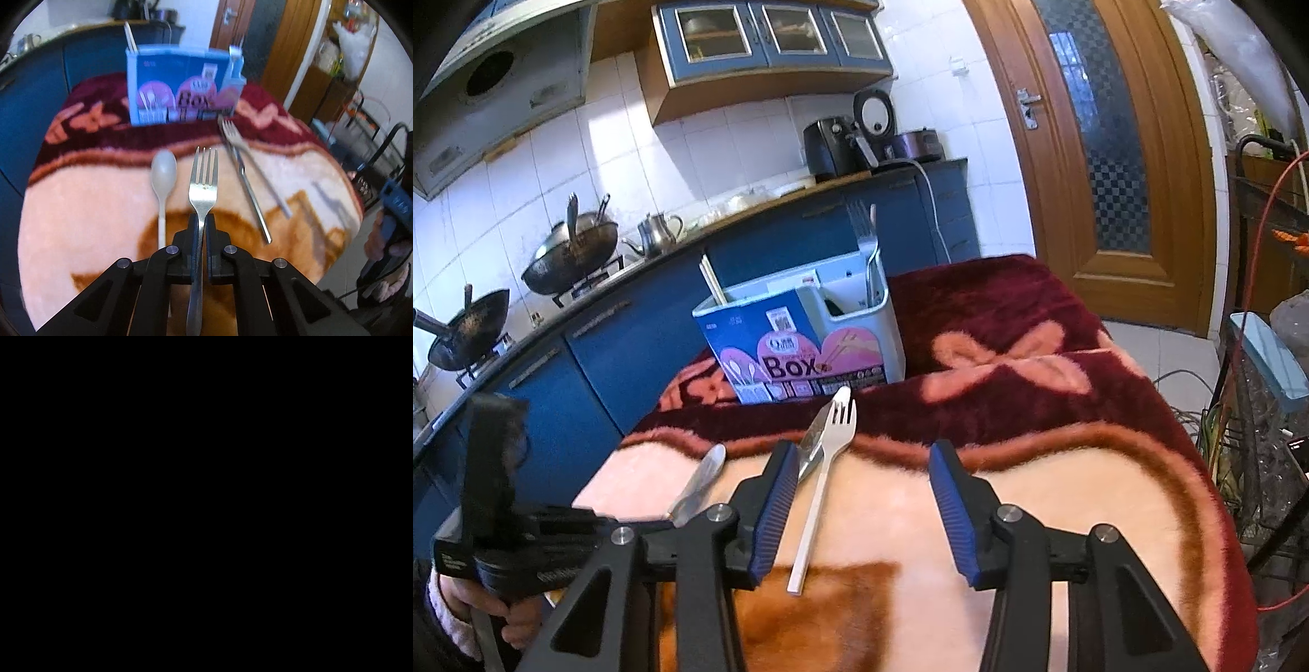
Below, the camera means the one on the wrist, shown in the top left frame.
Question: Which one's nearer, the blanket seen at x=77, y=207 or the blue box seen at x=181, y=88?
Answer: The blanket.

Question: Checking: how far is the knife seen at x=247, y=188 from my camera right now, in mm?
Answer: 175mm.

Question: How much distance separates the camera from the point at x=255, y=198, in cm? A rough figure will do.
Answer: 17cm.

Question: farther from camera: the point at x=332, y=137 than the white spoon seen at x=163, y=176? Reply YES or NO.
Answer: YES.

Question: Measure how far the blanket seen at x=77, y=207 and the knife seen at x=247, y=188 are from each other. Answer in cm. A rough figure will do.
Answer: 19cm.

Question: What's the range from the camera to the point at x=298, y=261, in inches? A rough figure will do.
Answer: 5in.

